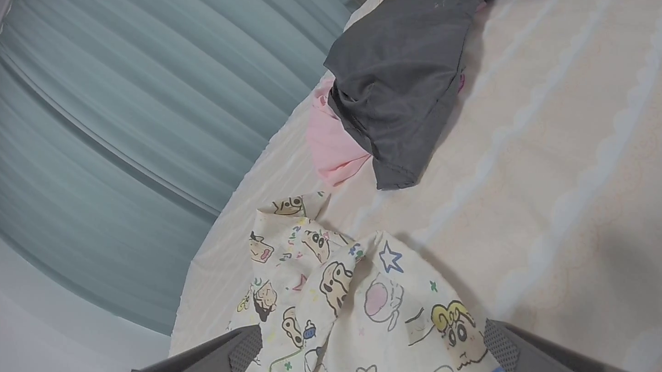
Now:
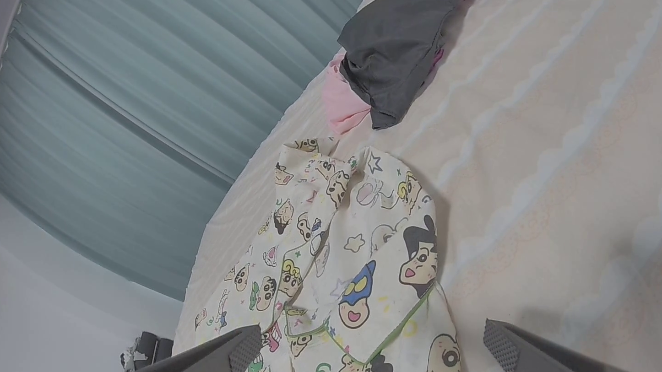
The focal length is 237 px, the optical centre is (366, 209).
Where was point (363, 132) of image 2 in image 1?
[364, 192]
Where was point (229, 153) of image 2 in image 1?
[212, 183]
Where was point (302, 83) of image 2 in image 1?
[288, 109]
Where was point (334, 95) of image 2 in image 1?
[322, 135]
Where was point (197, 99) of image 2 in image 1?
[177, 127]
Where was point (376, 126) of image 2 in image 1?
[381, 185]
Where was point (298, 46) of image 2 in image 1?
[283, 69]
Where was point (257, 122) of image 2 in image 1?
[242, 151]
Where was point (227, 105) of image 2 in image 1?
[210, 134]
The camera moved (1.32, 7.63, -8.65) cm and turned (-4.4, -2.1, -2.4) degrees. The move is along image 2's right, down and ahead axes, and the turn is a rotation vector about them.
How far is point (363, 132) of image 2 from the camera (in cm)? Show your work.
Match in image 1: (364, 192)
Lens distortion: small
Corrected for the turn = (364, 192) rotated by (4.4, 2.1, 2.4) degrees = (374, 174)
Shift in y = 174 - 132 = 42 px
Pixels from centre = 174 - 209 = -35 px
Depth = (focal length * move down - pixels from centre * move ahead) / shift = (237 * 7.63 - (-35) * (-8.65)) / 42 = (1808.31 - 302.75) / 42 = 1505.56 / 42 = 35.8 cm
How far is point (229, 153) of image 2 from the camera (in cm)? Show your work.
Match in image 1: (212, 183)
Lens distortion: too large to triangulate
Depth by eye ≈ 146.3 cm
